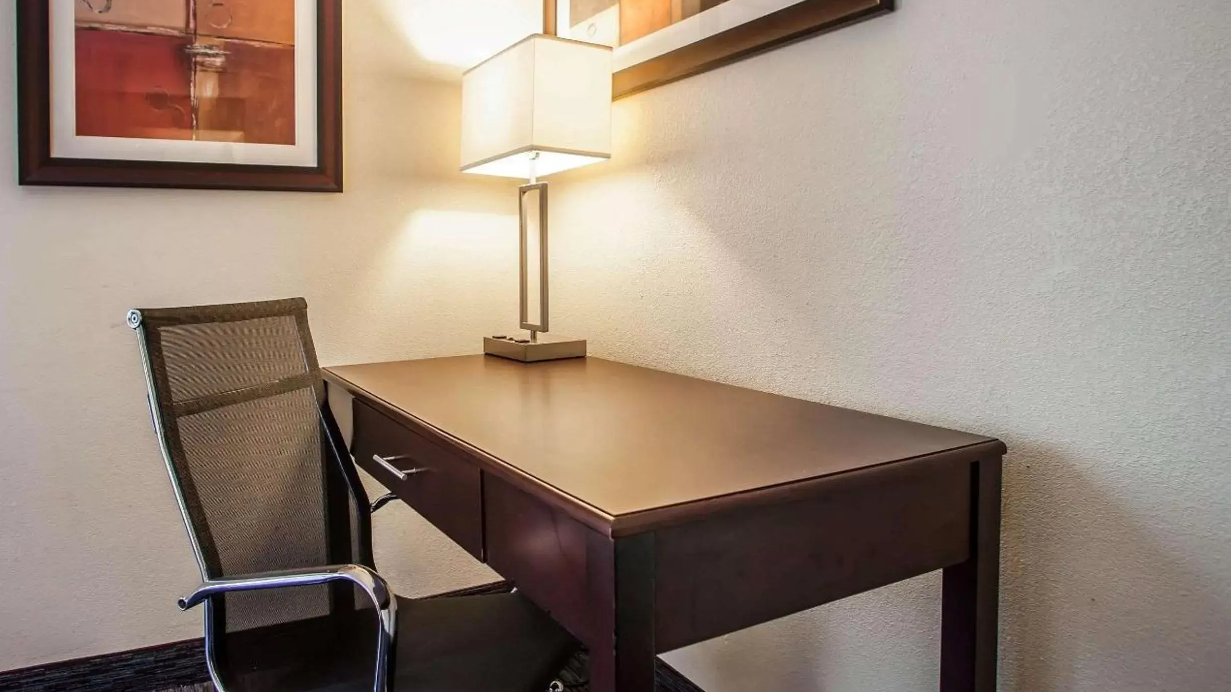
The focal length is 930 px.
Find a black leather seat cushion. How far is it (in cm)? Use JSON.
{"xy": [427, 660], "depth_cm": 136.7}
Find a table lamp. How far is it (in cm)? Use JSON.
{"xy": [529, 146], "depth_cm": 184.3}
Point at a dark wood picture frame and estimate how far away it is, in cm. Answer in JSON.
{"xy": [37, 30], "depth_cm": 193.5}
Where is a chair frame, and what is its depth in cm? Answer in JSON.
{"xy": [305, 575], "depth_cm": 125.1}
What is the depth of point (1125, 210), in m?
1.19
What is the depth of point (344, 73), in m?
2.25
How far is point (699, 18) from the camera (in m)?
1.83
